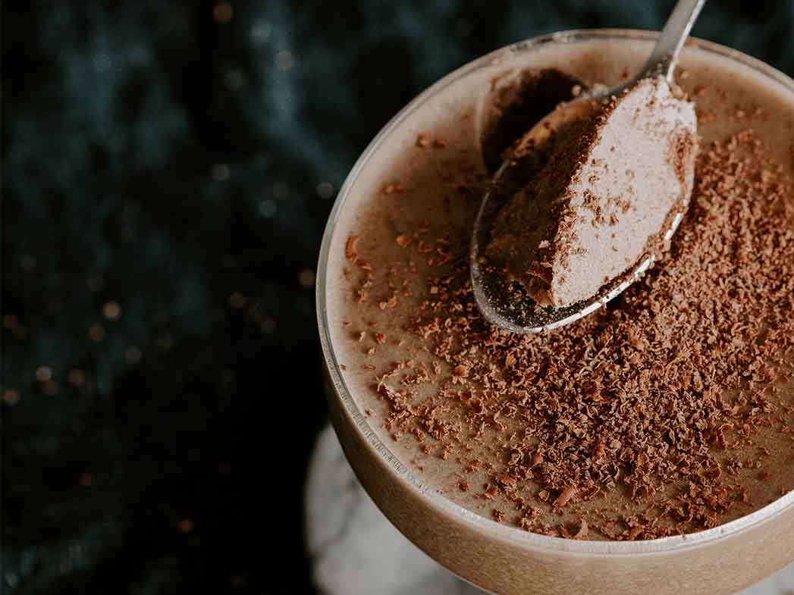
The breadth of the light brown dessert near 594,190 is about 1.1 in.
The z-distance from the camera to the glass rim near 639,543 is 10.3 in.
From the viewpoint of this photo, the creamy chocolate dessert near 653,351 is 10.8 in away.
